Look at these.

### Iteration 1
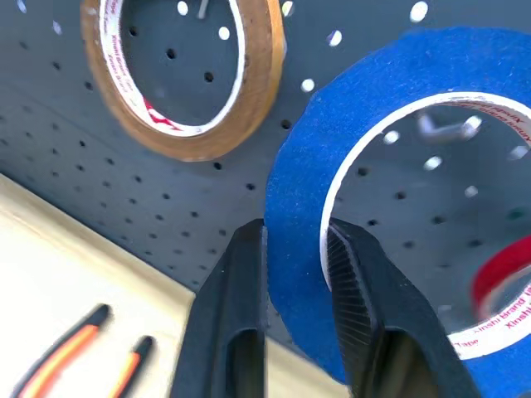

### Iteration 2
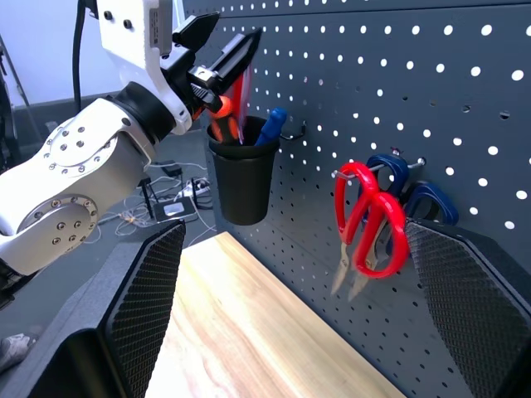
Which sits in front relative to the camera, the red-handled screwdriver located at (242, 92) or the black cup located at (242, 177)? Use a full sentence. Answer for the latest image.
Of the two, the red-handled screwdriver located at (242, 92) and the black cup located at (242, 177), the one nearest the camera is the red-handled screwdriver.

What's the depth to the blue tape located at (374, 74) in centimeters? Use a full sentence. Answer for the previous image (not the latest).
Seen from the camera, the blue tape located at (374, 74) lies at a depth of 9.1 cm.

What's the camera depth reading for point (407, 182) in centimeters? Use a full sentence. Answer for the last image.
The range from the camera to point (407, 182) is 26.0 cm.

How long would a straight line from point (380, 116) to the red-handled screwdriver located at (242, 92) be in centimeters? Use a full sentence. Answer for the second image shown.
The Euclidean distance from point (380, 116) to the red-handled screwdriver located at (242, 92) measures 12.4 cm.

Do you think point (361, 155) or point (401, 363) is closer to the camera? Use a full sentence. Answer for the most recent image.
In the comparison between point (361, 155) and point (401, 363), the closer to the camera is point (361, 155).

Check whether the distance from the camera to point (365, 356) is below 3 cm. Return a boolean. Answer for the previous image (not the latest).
false

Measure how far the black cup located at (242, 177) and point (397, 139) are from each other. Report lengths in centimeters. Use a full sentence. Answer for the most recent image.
Taking depth into account, the black cup located at (242, 177) and point (397, 139) are 15.8 cm apart.

